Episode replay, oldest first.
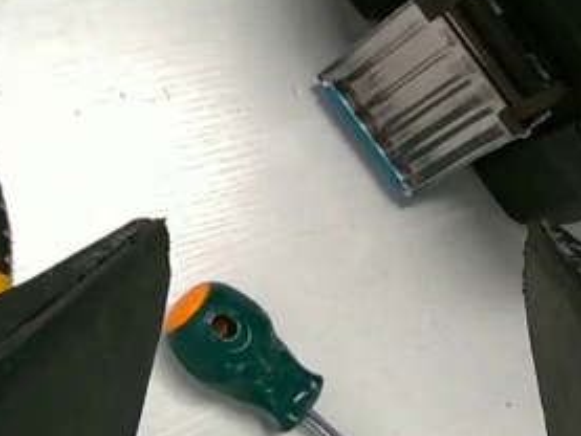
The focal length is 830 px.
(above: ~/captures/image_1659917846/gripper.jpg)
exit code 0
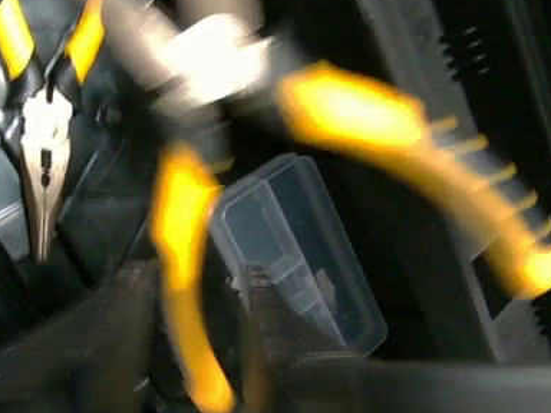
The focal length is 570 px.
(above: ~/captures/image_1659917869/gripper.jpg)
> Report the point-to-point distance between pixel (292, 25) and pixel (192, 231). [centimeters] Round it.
About 7 centimeters apart.
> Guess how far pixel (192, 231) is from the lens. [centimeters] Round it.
15 centimeters.
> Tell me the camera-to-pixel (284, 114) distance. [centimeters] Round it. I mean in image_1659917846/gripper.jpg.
Looks like 34 centimeters.
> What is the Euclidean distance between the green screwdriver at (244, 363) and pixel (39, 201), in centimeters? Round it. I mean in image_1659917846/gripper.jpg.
Just about 9 centimeters.
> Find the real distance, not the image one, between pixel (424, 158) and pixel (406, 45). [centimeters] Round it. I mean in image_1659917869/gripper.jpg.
About 4 centimeters apart.
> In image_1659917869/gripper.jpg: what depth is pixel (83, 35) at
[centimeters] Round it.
The camera is 25 centimeters from pixel (83, 35).
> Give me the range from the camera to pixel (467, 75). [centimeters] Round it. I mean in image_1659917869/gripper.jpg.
20 centimeters from the camera.
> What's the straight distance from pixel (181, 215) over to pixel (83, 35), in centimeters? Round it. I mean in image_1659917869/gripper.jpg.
About 14 centimeters, straight-line.
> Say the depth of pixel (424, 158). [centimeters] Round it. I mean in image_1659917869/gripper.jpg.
Depth: 14 centimeters.
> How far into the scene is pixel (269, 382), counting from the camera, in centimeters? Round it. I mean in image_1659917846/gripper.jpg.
Depth: 29 centimeters.
